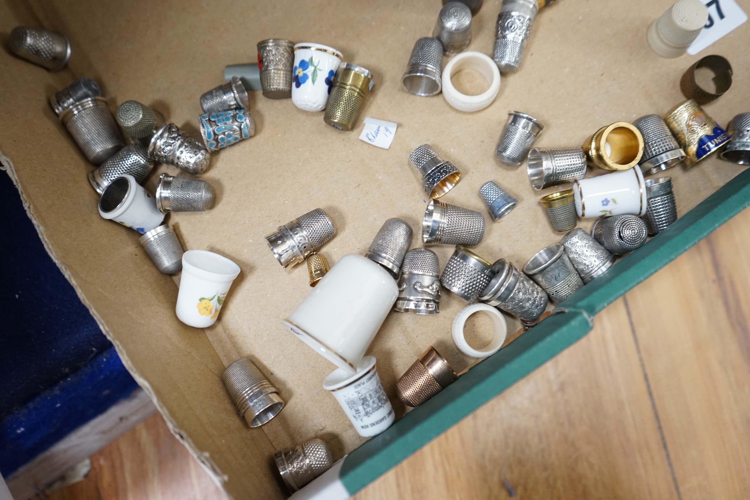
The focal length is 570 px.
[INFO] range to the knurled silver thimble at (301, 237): 8 inches
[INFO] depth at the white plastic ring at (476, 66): 8 inches
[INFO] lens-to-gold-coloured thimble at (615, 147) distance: 8 inches
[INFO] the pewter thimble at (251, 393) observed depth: 7 inches
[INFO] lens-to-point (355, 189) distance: 8 inches
